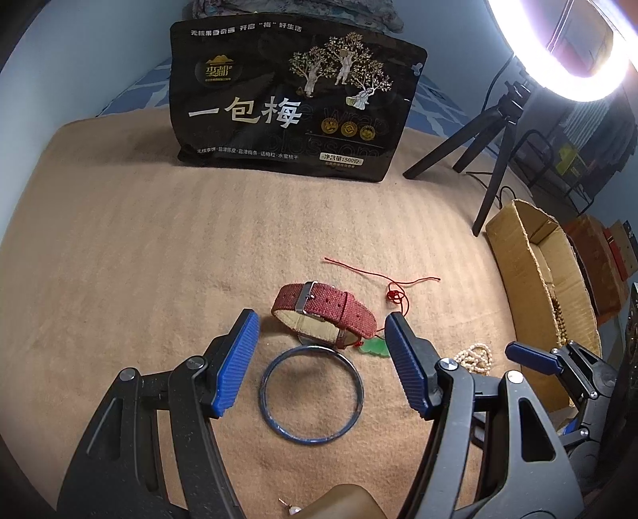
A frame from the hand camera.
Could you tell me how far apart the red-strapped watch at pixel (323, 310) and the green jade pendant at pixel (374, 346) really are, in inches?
Around 2.8 inches, point to point.
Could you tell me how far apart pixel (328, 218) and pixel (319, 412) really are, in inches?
Around 6.4 inches, point to point.
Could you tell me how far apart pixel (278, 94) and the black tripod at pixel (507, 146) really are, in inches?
Around 10.3 inches, point to point.
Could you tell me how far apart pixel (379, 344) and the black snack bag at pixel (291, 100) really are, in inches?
Around 8.9 inches, point to point.
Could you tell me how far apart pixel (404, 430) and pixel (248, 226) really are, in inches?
Around 8.2 inches, point to point.
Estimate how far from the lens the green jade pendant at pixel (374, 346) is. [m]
Close to 0.172 metres.
